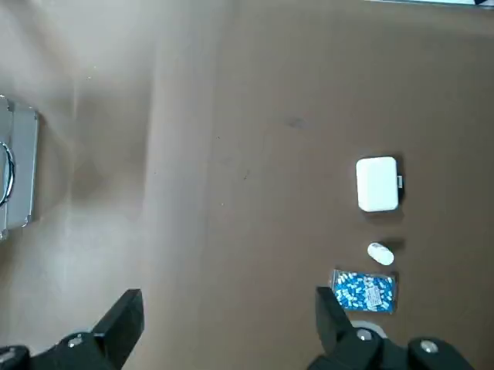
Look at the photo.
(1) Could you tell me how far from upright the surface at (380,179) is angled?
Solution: 87°
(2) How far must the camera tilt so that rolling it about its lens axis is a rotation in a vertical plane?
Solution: 87°
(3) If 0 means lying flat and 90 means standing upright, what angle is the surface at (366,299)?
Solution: 1°
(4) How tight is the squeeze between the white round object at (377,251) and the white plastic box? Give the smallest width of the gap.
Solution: 0.070 meters
